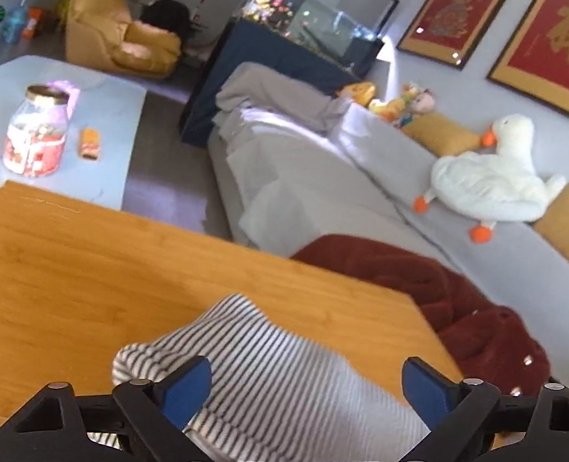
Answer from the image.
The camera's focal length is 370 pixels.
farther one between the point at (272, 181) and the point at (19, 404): the point at (272, 181)
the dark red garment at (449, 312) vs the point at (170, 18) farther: the point at (170, 18)
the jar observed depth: 51.7 cm
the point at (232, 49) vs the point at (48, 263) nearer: the point at (48, 263)
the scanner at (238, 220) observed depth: not in view
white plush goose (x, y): (489, 177)
